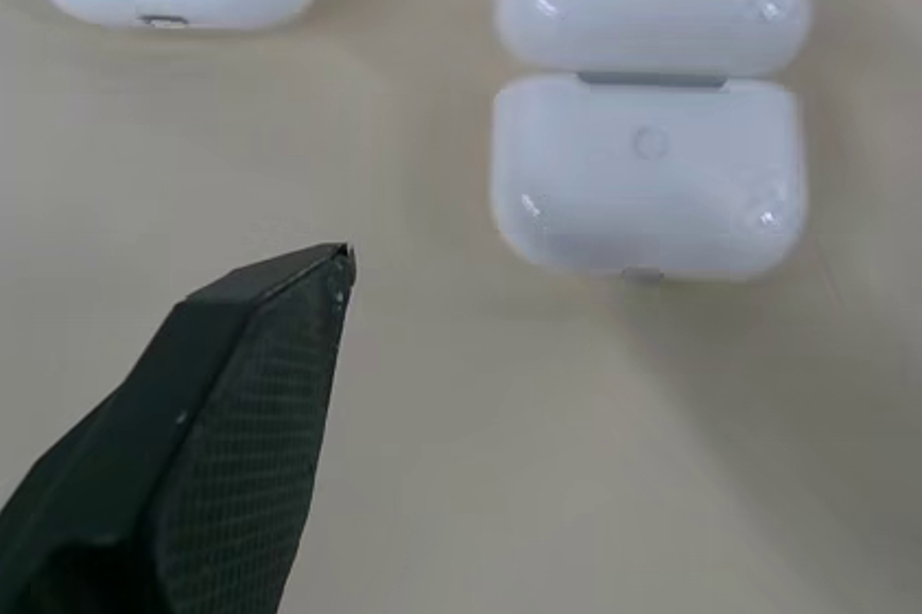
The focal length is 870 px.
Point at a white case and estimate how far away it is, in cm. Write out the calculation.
Location: (649, 164)
Opposite edges: (494, 115), (798, 115)
Span in the image = 798 - 494 = 304 px
True span ≈ 4.6 cm
Distance = focal length × true span / span in the image = 870 × 4.6 / 304 = 13.2 cm
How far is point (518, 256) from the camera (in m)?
0.130
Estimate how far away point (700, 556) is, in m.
0.115
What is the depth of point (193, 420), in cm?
6.1
